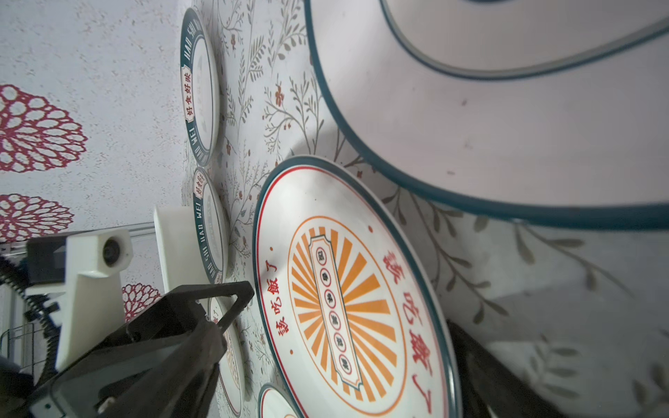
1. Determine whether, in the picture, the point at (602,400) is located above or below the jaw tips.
below
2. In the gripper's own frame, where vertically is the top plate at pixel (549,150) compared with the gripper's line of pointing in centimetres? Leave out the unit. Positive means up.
+7.2
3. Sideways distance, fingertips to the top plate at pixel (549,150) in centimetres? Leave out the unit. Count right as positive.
+5.7
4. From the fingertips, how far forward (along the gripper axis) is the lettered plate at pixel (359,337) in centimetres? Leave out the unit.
2.3
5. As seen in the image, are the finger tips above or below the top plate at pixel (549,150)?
below
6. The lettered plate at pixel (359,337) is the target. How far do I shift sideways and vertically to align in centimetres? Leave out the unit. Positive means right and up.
(+1.6, -3.3)
